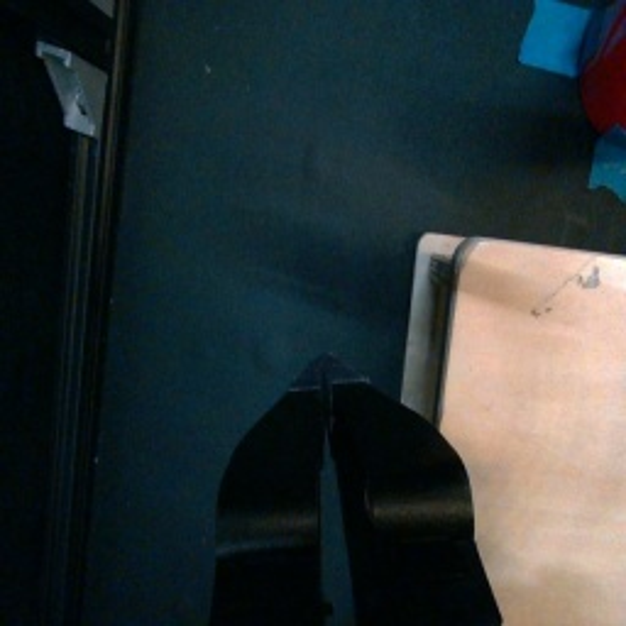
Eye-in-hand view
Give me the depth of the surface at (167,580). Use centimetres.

Around 31 centimetres.

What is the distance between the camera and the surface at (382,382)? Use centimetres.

Estimated at 27 centimetres.

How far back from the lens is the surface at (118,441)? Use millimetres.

It's 301 millimetres away.

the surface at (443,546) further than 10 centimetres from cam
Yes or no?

No

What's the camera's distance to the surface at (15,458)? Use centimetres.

The depth is 27 centimetres.

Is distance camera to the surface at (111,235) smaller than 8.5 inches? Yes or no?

No

